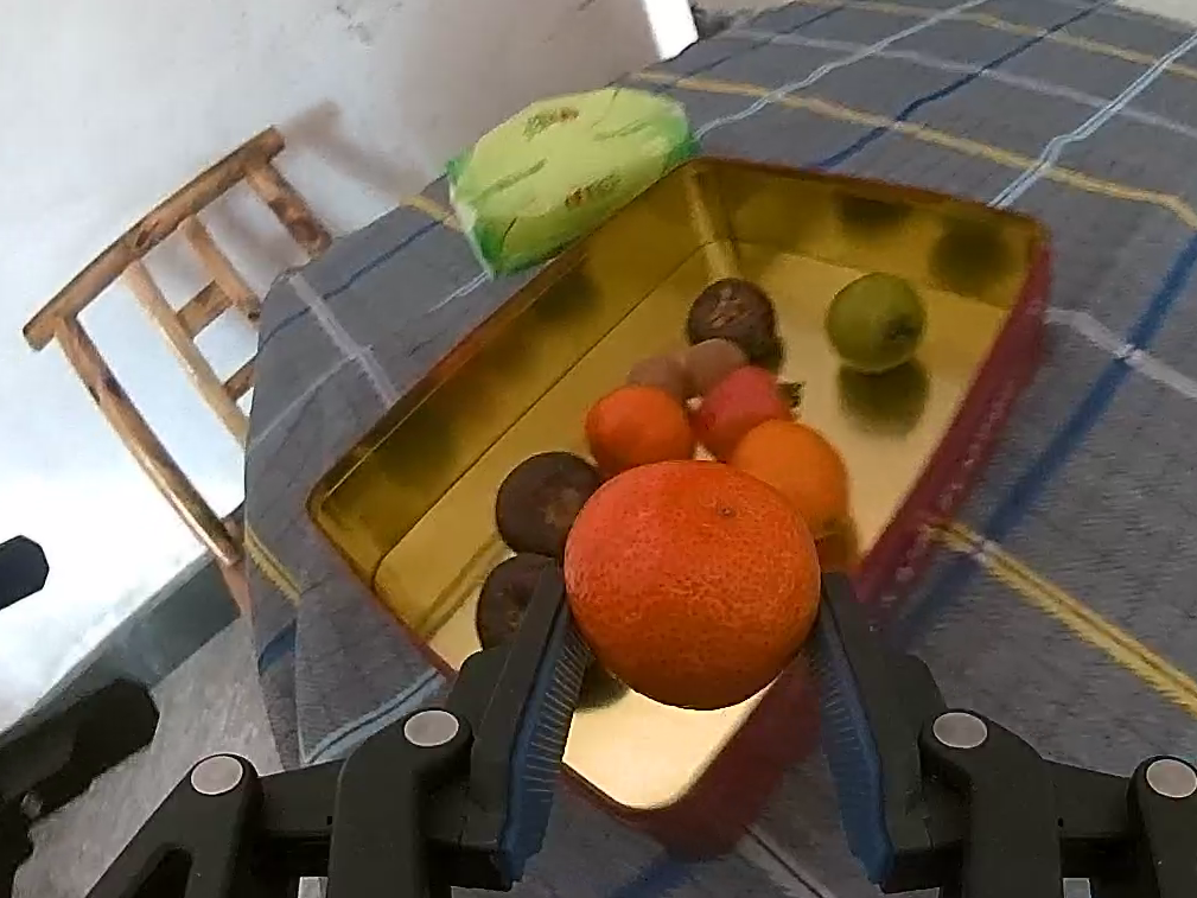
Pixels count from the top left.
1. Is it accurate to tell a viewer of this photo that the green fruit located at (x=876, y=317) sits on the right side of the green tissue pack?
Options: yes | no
yes
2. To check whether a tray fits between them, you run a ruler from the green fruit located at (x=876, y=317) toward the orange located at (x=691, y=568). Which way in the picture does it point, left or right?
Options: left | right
left
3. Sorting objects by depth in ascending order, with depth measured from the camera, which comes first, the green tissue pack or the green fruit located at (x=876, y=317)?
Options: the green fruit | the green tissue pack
the green fruit
